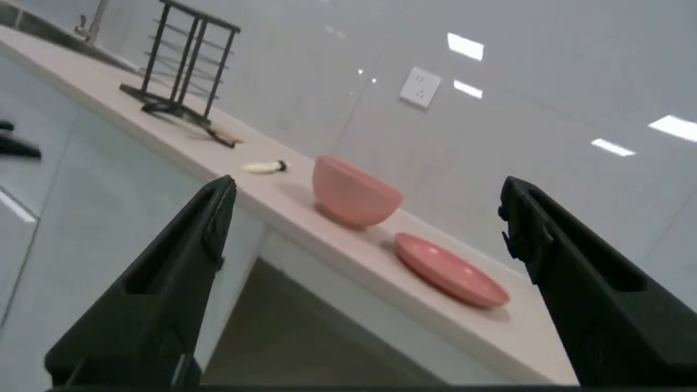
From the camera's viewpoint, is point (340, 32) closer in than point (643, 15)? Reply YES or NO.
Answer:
NO
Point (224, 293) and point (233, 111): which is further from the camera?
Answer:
point (233, 111)
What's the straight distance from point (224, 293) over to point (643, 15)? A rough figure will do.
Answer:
100 cm
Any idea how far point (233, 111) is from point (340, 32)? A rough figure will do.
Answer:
42 cm
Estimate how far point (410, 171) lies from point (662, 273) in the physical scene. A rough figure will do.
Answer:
61 cm
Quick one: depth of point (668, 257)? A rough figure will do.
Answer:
76 cm
